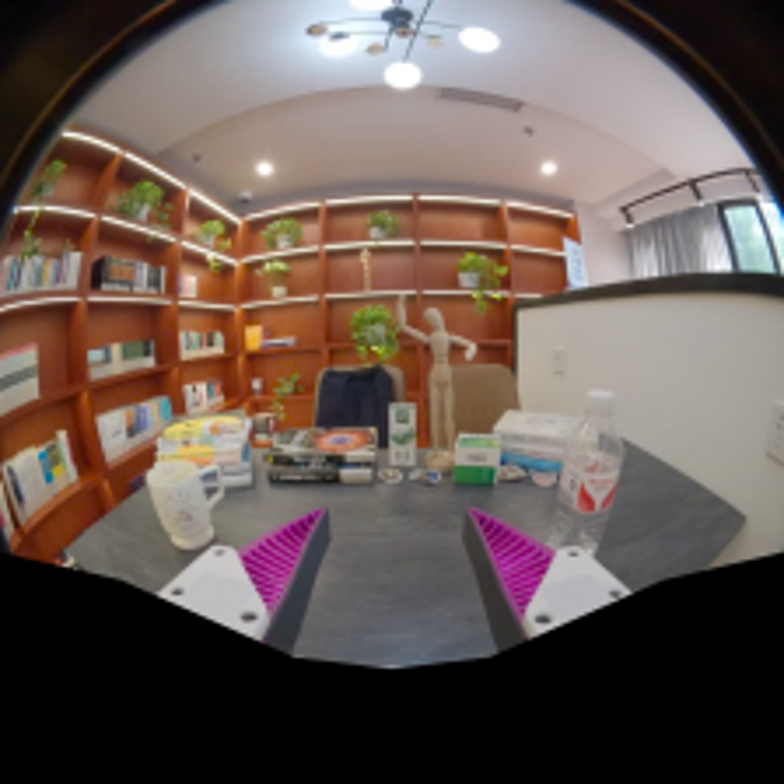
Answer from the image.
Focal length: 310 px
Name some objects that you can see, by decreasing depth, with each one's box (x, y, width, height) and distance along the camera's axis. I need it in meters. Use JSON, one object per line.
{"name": "green potted plant", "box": [270, 371, 34, 49], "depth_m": 2.570}
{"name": "wooden bookshelf", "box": [0, 130, 581, 430], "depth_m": 2.415}
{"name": "green potted plant", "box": [350, 304, 49, 60], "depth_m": 2.364}
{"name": "green potted plant", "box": [256, 259, 34, 39], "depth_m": 2.347}
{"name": "green potted plant", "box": [458, 252, 50, 63], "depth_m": 2.250}
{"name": "green potted plant", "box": [368, 210, 31, 32], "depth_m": 2.249}
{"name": "green potted plant", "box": [259, 217, 45, 31], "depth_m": 2.213}
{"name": "green potted plant", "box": [196, 220, 28, 28], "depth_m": 1.855}
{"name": "beige chair", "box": [452, 364, 70, 70], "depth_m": 1.230}
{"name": "dark blue jacket", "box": [315, 368, 81, 80], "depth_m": 1.227}
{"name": "book", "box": [266, 427, 112, 39], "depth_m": 0.646}
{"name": "green and white box", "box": [388, 402, 28, 64], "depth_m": 0.620}
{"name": "wooden mannequin figure", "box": [399, 294, 77, 178], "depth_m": 0.586}
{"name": "green and white box", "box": [452, 434, 48, 49], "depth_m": 0.537}
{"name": "clear plastic bottle", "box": [550, 388, 73, 168], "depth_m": 0.243}

